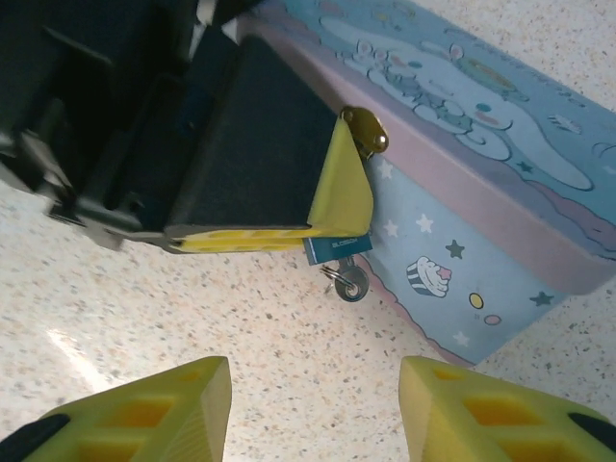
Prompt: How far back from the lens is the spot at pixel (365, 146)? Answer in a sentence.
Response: From where the picture was taken, the spot at pixel (365, 146) is about 0.139m away.

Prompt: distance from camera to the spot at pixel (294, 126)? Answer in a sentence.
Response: The camera sees the spot at pixel (294, 126) at a depth of 0.106m.

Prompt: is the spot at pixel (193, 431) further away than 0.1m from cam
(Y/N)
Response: N.

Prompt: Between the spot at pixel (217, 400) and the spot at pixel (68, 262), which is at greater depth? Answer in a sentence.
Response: For the spot at pixel (217, 400) versus the spot at pixel (68, 262), the deeper object is the spot at pixel (68, 262).

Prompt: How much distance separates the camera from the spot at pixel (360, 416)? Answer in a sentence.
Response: Relative to the camera, the spot at pixel (360, 416) sits at a depth of 0.230m.

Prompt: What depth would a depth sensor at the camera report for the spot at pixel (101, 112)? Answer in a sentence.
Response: The range from the camera to the spot at pixel (101, 112) is 0.084m.

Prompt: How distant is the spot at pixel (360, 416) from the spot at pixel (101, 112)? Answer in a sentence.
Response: The estimated distance from the spot at pixel (360, 416) to the spot at pixel (101, 112) is 0.216m.

